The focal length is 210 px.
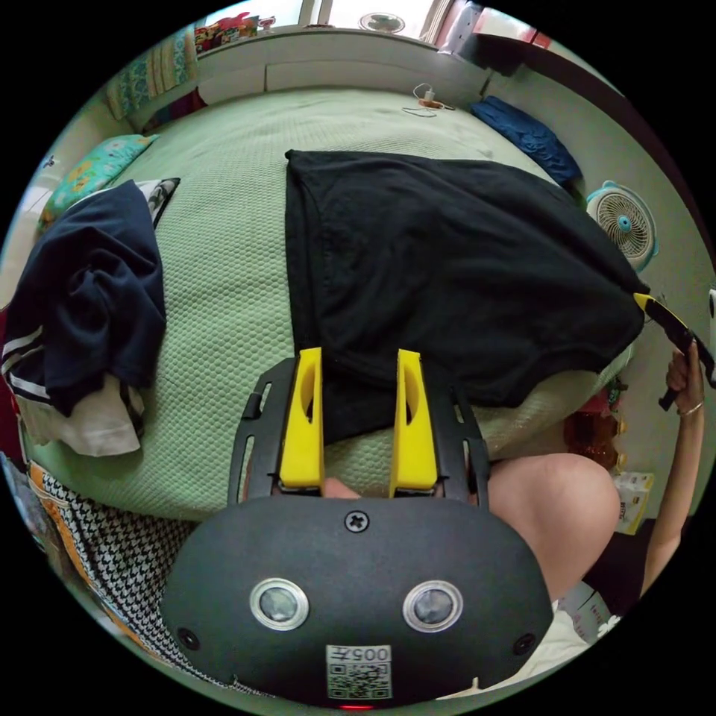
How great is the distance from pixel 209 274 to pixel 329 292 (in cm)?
13.3

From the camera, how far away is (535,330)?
18.7cm

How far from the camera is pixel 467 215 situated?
199 mm

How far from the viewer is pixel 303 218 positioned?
0.19 m

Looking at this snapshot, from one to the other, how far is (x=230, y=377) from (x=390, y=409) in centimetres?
14.0

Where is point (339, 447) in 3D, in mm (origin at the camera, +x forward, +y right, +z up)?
(161, -16, -68)

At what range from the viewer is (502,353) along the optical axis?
0.586 ft

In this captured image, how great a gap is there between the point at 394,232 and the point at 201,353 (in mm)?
225

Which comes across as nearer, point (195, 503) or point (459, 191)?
point (195, 503)

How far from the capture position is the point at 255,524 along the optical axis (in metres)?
0.04

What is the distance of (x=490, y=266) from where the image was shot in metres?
0.19

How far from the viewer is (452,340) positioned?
0.18 meters

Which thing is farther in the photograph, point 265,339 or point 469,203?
point 469,203

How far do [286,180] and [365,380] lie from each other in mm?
268

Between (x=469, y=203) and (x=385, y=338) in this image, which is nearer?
(x=385, y=338)

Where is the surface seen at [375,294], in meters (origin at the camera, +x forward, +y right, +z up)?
(0.179, 0.014, 0.060)

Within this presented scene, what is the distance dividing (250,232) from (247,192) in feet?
0.27

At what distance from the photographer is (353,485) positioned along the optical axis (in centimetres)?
16.1

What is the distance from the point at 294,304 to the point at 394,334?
9.2 cm

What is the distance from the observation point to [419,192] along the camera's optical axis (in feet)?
0.66

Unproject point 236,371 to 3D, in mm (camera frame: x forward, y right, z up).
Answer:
(163, -105, -7)
